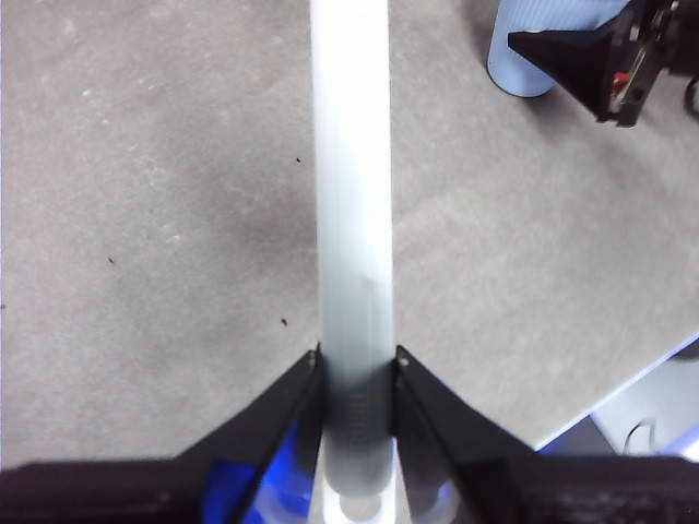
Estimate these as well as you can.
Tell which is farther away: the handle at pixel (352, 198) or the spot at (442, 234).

My answer is the spot at (442, 234).

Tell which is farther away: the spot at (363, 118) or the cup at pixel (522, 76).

My answer is the cup at pixel (522, 76).

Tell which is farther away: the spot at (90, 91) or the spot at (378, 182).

My answer is the spot at (90, 91).

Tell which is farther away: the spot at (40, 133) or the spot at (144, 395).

My answer is the spot at (40, 133).

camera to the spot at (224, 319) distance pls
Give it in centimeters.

33.2cm or so.

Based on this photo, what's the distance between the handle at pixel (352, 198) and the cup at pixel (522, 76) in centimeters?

They're about 31.8cm apart.

